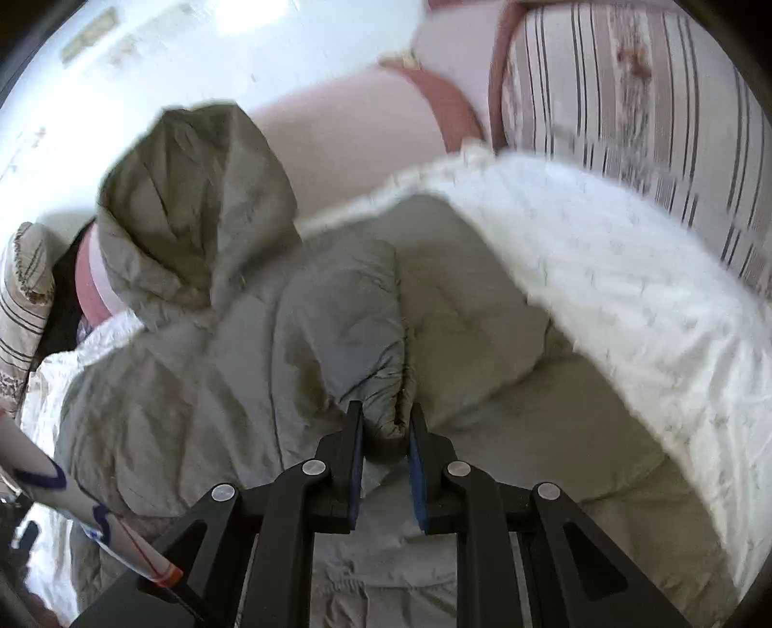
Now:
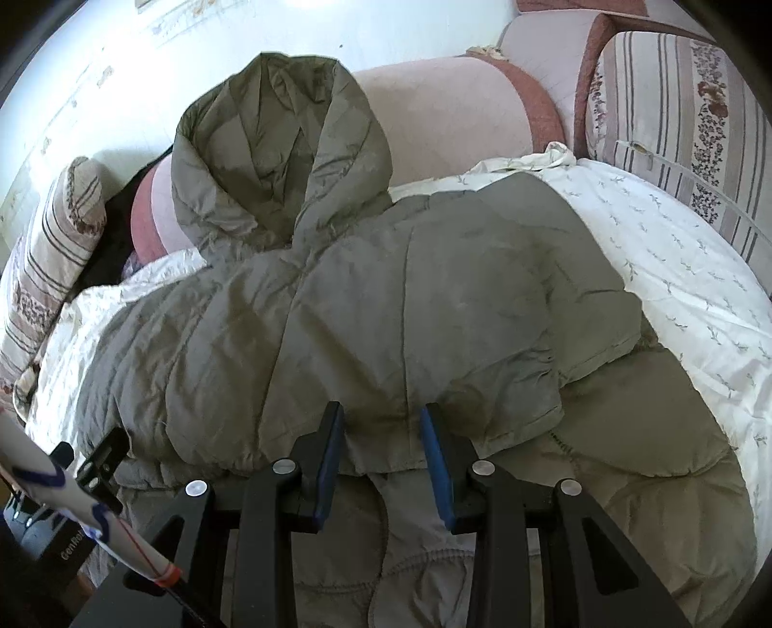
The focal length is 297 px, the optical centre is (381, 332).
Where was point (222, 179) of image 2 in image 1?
[143, 244]
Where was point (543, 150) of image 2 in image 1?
[457, 152]
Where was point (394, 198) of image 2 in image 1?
[301, 233]
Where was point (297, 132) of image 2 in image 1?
[206, 184]
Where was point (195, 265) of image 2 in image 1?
[138, 323]
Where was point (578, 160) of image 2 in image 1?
[497, 153]
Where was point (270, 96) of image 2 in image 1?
[177, 152]
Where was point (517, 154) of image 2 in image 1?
[430, 160]
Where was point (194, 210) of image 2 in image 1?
[123, 277]
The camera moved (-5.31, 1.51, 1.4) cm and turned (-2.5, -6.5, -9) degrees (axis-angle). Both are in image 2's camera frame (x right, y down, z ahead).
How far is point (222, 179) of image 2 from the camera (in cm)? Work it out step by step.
In image 1: (143, 244)
Lens distortion: too large to triangulate
Depth by eye ≈ 28.5 cm
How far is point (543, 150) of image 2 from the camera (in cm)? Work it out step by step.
In image 1: (457, 152)
Lens distortion: too large to triangulate
Depth by eye ≈ 37.3 cm
